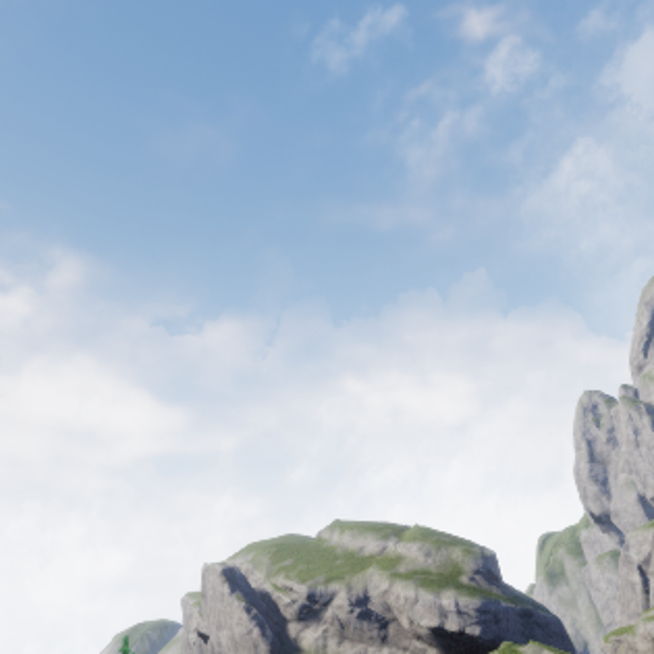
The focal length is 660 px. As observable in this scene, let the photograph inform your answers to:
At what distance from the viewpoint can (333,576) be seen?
82.0 metres

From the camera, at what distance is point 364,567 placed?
82901 millimetres

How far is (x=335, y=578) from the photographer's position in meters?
81.4

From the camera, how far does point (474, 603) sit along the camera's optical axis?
238ft

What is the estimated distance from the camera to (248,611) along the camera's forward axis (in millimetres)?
79437

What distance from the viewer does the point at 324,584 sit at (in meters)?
80.5

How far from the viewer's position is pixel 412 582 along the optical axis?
76.9m

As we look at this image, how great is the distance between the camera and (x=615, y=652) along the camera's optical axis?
6357cm

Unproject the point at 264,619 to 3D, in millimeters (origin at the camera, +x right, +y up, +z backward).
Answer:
(-8249, -34285, -80023)

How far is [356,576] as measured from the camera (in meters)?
80.6

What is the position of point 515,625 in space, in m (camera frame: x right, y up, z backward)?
(18.29, -30.46, -73.43)

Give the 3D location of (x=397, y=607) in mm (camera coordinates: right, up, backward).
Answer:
(6692, -30445, -76256)
